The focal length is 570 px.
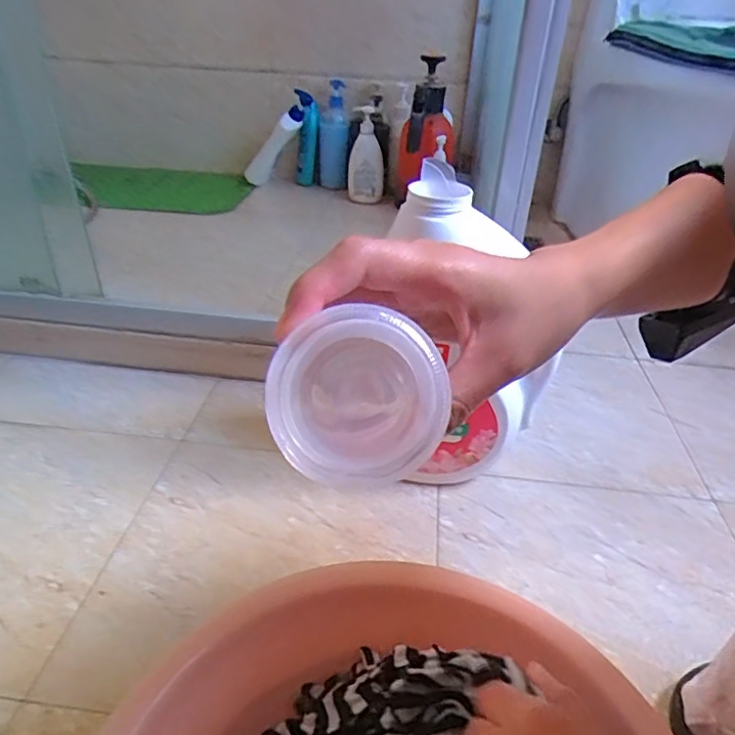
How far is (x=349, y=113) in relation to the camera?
4.934 ft

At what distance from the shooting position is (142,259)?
1103 millimetres

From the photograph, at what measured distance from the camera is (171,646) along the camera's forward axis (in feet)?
1.51

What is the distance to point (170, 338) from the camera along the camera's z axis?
2.546 ft

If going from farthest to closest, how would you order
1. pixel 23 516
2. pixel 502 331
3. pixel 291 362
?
pixel 23 516
pixel 502 331
pixel 291 362

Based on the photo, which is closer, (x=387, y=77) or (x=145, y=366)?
(x=145, y=366)

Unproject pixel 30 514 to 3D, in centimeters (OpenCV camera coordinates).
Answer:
(-33.7, 14.7, 57.4)

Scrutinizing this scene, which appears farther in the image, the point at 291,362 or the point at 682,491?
the point at 682,491

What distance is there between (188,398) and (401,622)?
448 millimetres

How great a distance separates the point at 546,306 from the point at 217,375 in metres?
0.62

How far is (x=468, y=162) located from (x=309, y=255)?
23.43 inches

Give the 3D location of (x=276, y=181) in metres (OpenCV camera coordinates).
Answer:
(-0.246, -0.504, 1.557)

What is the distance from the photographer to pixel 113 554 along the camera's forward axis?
1.755 ft

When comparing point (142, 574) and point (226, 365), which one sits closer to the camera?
point (142, 574)

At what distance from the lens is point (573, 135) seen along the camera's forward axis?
125.5cm

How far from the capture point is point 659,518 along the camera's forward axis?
60.4cm

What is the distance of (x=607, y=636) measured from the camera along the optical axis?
482 mm

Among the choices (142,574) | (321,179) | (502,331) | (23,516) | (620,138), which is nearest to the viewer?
(502,331)

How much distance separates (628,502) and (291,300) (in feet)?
1.79

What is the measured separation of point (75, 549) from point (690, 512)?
2.050 ft

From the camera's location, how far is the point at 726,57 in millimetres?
1079

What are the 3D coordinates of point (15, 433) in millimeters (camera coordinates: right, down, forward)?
(-420, 79, 687)
